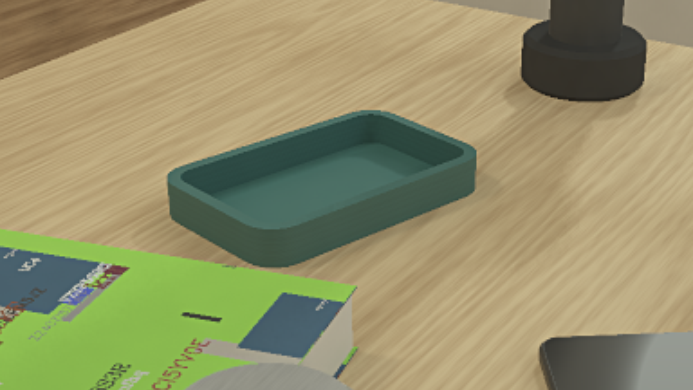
Please identify which of pixel (677, 49) and the book near (62, 345) is nearest the camera.
The book near (62, 345) is closer.
Pixel (567, 255) vs pixel (125, 349), which is nearer the lens?
It looks like pixel (125, 349) is nearer.
am i right that pixel (370, 143) is further from camera than pixel (562, 230)
(yes/no)
Yes.
Can you tell if pixel (258, 253) is closer to the camera than pixel (154, 89)? (yes/no)
Yes.
Any idea how far the book near (62, 345) is from pixel (258, 253)?
Close to 14.8 centimetres.
